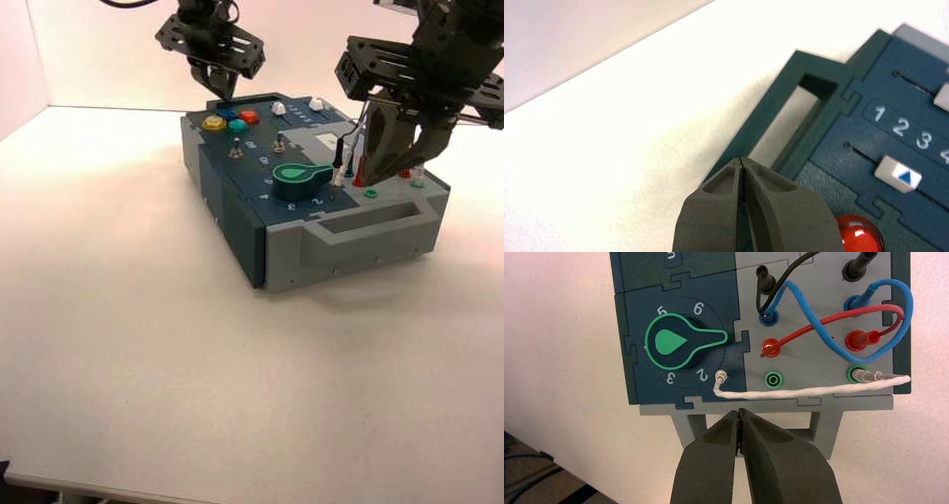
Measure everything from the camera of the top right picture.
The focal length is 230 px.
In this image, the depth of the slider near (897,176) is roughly 13 cm.
